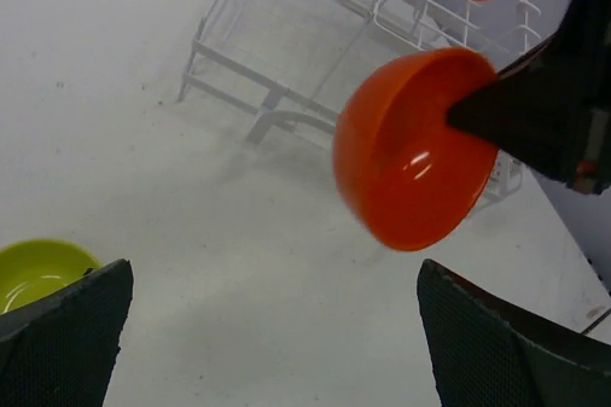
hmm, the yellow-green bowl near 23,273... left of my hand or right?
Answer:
left
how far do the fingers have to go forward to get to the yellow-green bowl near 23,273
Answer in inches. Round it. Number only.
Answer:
6
